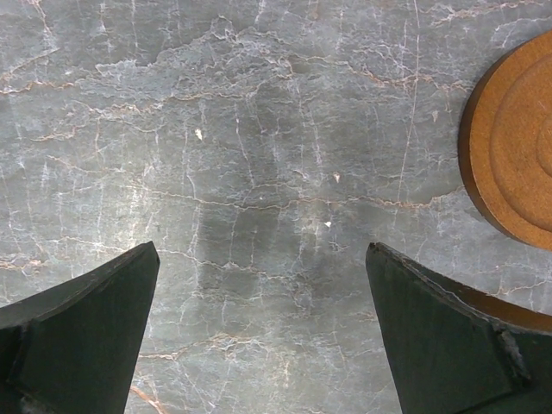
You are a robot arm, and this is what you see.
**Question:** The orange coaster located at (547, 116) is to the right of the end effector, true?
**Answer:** yes

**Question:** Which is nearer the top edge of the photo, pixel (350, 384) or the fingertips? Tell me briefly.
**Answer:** The fingertips are nearer the top of the photo than pixel (350, 384).

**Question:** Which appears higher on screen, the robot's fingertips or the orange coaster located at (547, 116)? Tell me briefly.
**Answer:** In the camera image, the orange coaster located at (547, 116) appears higher than the robot's fingertips.

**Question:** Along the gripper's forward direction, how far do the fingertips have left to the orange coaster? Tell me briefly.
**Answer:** 66 mm ahead.

